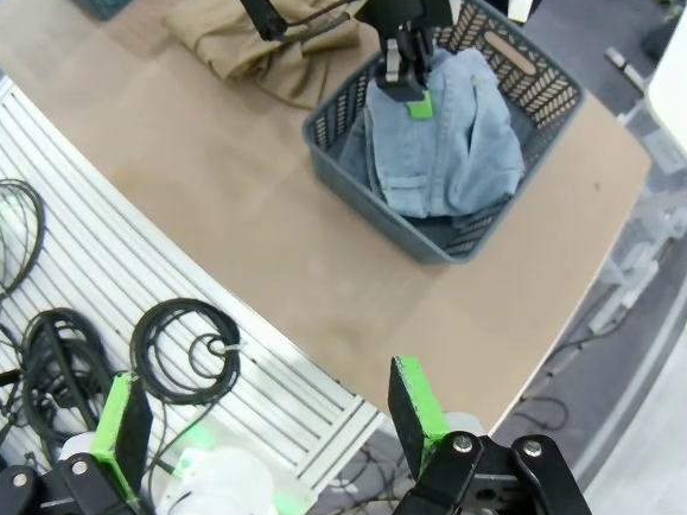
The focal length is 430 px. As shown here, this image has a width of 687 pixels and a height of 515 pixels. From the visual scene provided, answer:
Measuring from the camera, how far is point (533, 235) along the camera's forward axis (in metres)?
0.57

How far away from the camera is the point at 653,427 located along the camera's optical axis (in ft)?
3.86

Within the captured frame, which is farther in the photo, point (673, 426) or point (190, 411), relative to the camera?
point (673, 426)

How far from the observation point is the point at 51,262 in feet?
2.20

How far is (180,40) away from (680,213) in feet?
5.87

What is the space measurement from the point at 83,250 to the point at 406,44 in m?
0.65

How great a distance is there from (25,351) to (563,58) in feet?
6.94

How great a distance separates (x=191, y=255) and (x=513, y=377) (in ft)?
1.52

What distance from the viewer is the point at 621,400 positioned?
4.745 ft

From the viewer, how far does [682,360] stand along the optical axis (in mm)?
1264

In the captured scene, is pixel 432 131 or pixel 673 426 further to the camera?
pixel 673 426

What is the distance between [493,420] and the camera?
0.53 metres

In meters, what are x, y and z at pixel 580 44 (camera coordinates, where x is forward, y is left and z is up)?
(1.607, -1.094, 1.004)

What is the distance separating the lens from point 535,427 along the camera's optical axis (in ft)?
4.73

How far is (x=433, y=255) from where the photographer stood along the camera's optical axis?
0.48 m

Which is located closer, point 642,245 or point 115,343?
point 115,343

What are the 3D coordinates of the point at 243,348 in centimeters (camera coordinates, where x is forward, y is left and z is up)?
(66.3, 16.0, -14.4)

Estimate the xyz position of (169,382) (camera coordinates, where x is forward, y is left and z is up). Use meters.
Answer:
(0.654, 0.292, -0.206)

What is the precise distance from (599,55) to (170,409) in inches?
84.89

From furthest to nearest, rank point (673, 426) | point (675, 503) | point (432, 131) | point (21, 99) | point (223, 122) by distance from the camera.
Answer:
point (673, 426), point (675, 503), point (21, 99), point (223, 122), point (432, 131)

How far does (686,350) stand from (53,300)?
6.600ft

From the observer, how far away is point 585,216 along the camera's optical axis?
574 millimetres

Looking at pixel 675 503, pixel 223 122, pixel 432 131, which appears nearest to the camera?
pixel 432 131
